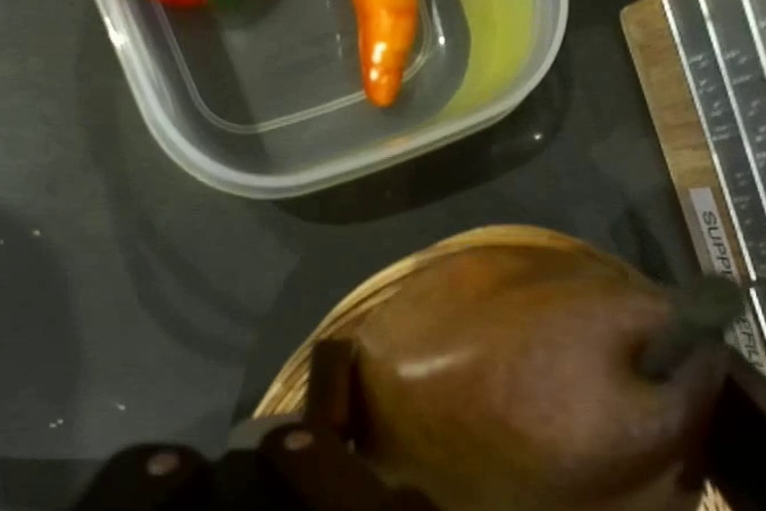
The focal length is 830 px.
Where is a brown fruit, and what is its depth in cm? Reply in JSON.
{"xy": [523, 426], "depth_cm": 12.6}
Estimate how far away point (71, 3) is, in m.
0.253
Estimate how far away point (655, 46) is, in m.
0.272
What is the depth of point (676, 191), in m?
0.295
